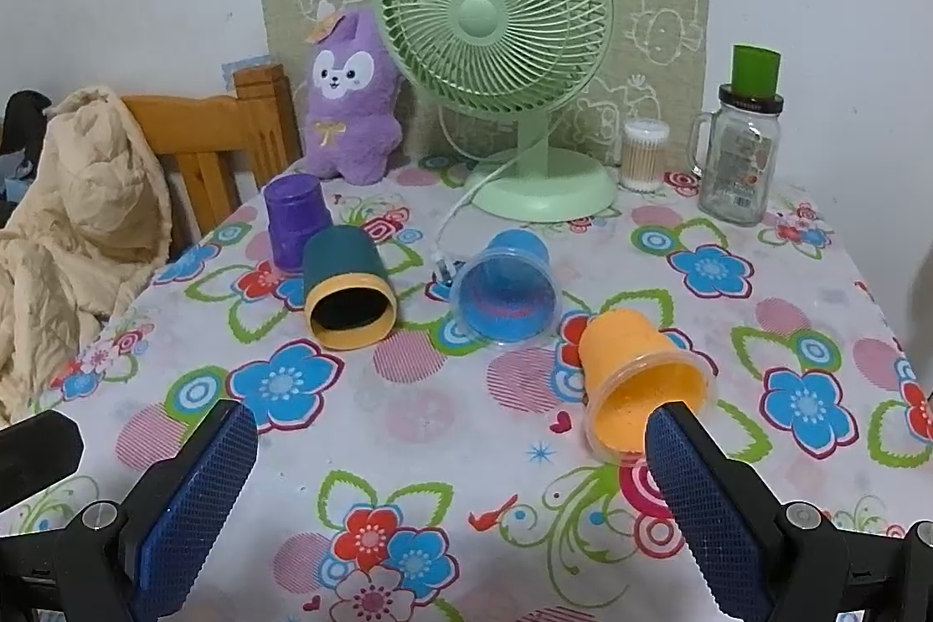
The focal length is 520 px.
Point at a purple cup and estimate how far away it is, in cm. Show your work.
Position in the image: (293, 200)
Opposite edges: (268, 227), (331, 218)
Size in pixels = √((331 − 268)² + (227 − 218)²) = 64 px
Real size ≈ 5.8 cm
Distance = focal length × real size ÷ size in pixels = 520 × 5.8 ÷ 64 = 47.1 cm
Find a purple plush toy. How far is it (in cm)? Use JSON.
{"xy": [353, 131], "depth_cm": 60.1}
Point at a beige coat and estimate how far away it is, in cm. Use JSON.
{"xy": [84, 241], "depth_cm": 70.2}
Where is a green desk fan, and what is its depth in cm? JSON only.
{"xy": [493, 7], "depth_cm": 38.2}
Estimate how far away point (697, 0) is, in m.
0.506
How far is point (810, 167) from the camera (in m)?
0.563
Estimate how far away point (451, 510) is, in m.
0.260
